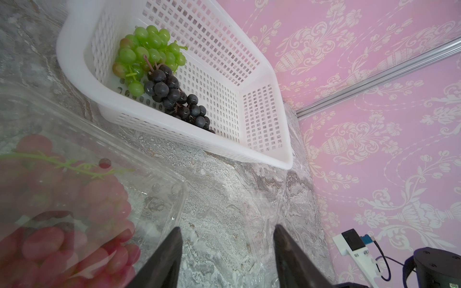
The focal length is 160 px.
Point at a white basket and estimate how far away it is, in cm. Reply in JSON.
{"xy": [228, 74], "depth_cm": 40.3}
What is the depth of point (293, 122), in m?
0.735
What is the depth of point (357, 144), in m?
0.668
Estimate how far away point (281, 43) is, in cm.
53.2
